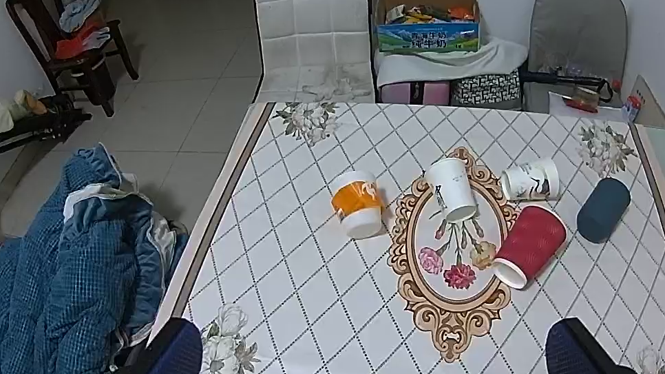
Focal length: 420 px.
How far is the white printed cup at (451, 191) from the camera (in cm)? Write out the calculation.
Real span ≈ 10.9 cm
Opposite edges: (441, 158), (461, 220)
Span in pixels = √((461 - 441)² + (220 - 158)²) = 65 px
Depth = focal length × real span / span in pixels = 420 × 10.9 / 65 = 70.4 cm
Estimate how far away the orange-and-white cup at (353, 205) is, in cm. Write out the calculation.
Real span ≈ 7.1 cm
Opposite edges: (336, 212), (378, 197)
Span in pixels = √((378 - 336)² + (212 - 197)²) = 45 px
Depth = focal length × real span / span in pixels = 420 × 7.1 / 45 = 66.3 cm
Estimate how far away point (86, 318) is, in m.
0.870
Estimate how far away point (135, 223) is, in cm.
109.3
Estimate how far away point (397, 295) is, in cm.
62.9
